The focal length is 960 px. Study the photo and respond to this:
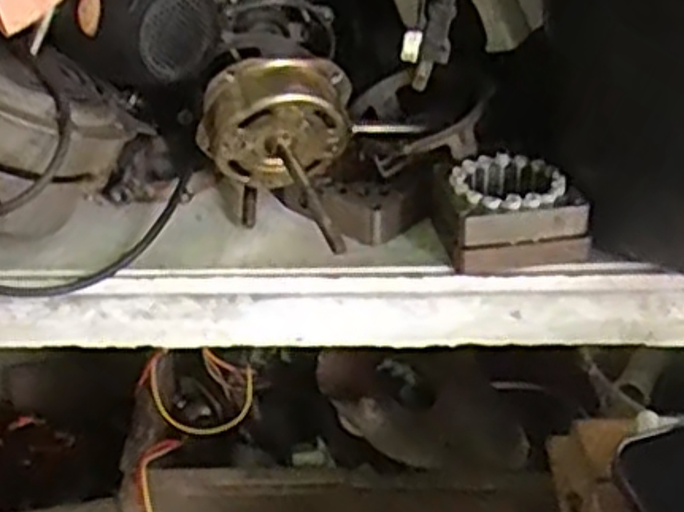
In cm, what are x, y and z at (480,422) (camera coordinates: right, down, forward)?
(9.1, 11.0, 63.6)

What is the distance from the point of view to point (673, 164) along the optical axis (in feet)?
1.529

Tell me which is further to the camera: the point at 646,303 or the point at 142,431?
the point at 142,431

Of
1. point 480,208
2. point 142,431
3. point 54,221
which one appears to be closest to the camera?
point 480,208

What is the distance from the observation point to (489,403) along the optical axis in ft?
2.134

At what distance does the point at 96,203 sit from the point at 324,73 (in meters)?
0.159

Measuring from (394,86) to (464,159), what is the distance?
0.087 metres

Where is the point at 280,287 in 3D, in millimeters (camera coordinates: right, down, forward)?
(-34, 17, 518)

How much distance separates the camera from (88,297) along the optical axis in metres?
0.524

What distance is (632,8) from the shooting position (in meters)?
0.441

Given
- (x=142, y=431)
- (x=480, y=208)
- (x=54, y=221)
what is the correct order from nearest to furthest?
(x=480, y=208)
(x=54, y=221)
(x=142, y=431)

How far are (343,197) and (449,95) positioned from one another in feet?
0.328

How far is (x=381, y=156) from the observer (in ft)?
1.800

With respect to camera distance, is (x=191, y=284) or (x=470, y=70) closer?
(x=191, y=284)

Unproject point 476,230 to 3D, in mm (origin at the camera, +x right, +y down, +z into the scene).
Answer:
(67, -13, 479)

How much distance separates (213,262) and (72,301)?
0.274 feet

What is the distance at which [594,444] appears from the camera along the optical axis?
0.474 m

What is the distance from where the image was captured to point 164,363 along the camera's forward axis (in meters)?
0.712

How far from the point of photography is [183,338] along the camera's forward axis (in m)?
0.530

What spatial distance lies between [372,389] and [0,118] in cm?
29.2

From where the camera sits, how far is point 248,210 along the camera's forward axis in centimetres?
53.8

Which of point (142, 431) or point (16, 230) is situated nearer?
point (16, 230)

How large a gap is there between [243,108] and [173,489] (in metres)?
0.267
